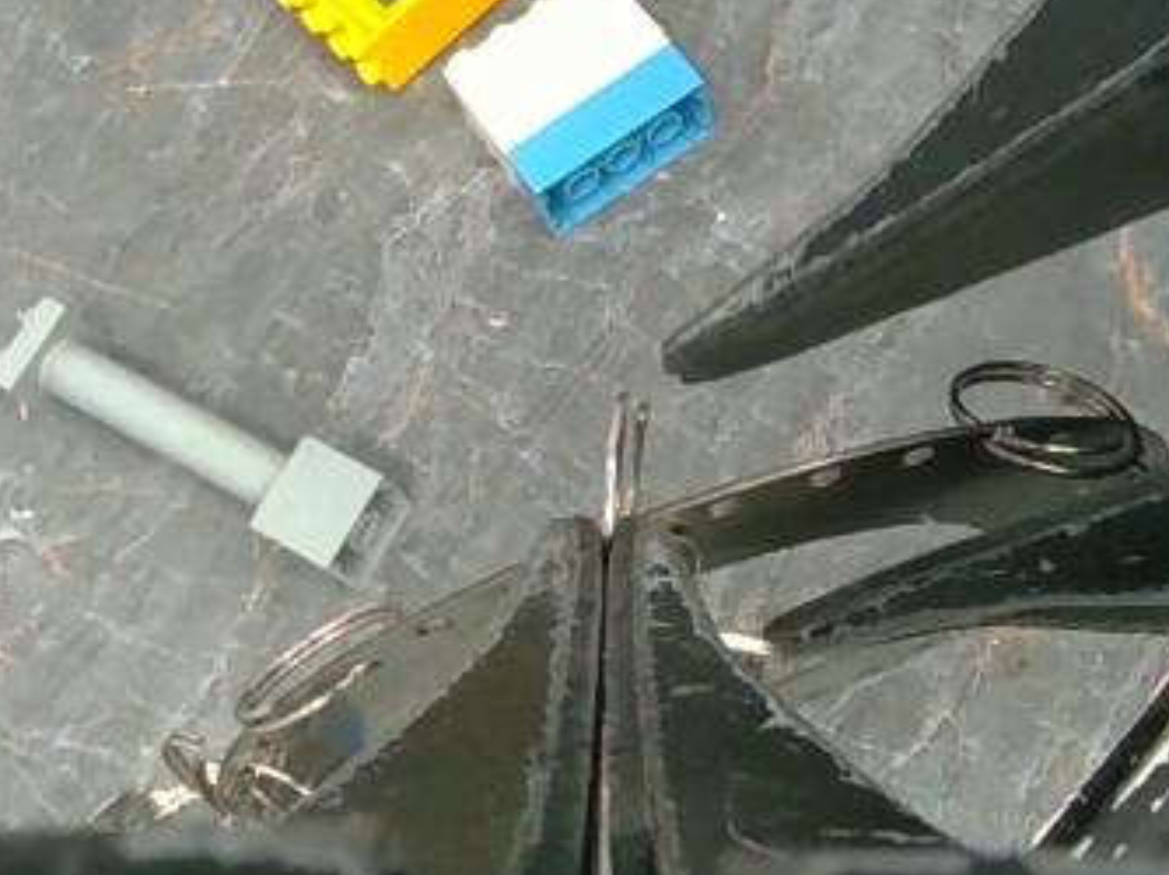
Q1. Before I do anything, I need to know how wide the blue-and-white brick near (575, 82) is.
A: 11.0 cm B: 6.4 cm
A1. B: 6.4 cm

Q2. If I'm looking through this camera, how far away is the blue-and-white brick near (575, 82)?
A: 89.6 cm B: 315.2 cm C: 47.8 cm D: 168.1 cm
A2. C: 47.8 cm

